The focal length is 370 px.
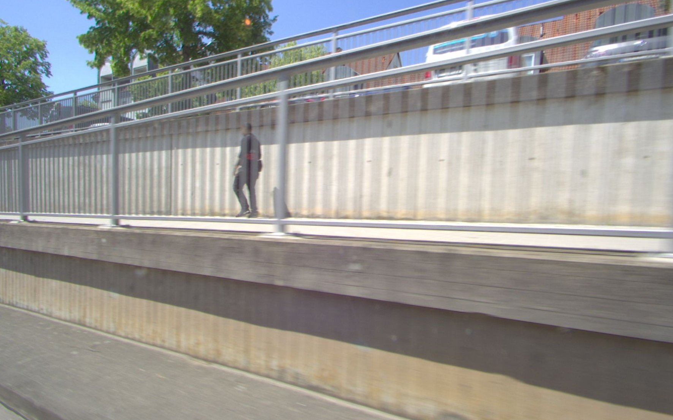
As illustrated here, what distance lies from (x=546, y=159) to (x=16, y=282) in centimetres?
779

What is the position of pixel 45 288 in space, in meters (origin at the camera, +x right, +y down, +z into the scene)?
(-3.95, 1.03, 4.98)

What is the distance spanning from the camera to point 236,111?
3245 millimetres

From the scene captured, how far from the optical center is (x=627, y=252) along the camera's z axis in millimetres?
2283

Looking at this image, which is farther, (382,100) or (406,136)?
(406,136)

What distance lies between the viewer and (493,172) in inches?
217

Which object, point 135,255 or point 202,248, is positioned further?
point 135,255

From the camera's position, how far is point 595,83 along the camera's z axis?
195 cm

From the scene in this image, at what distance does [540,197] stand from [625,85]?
3.65 meters

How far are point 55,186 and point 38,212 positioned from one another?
564 mm

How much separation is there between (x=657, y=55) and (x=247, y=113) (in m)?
2.65

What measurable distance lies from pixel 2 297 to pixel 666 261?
7.91 meters

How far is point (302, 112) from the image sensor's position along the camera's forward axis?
291 centimetres

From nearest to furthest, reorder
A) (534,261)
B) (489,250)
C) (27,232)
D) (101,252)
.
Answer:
(534,261) < (489,250) < (101,252) < (27,232)

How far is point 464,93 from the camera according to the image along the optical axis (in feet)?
7.53

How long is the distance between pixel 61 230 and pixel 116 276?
1.12 metres

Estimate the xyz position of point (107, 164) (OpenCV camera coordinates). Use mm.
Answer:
(-2626, -502, 4248)

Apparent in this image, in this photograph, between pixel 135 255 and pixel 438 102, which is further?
pixel 135 255

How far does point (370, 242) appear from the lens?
271 cm

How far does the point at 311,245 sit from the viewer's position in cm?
264

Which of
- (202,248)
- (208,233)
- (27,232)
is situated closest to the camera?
(202,248)

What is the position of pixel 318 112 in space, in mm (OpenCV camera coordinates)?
(-141, -710, 2850)

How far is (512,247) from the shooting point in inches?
98.3
